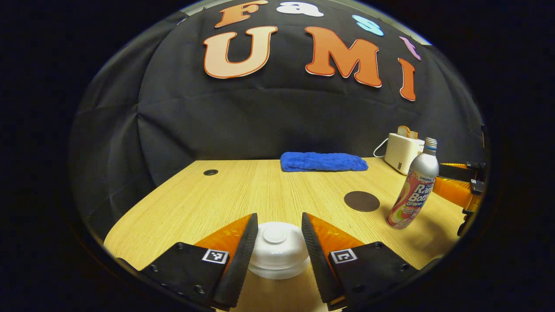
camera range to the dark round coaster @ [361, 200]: 29.0 cm
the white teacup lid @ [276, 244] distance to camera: 12.0 cm
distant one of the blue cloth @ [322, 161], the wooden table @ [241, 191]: the blue cloth
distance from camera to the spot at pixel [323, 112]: 54.5 cm
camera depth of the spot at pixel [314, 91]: 50.5 cm
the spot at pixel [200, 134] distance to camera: 59.1 cm
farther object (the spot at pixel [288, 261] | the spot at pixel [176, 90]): the spot at pixel [176, 90]
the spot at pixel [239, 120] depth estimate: 57.5 cm
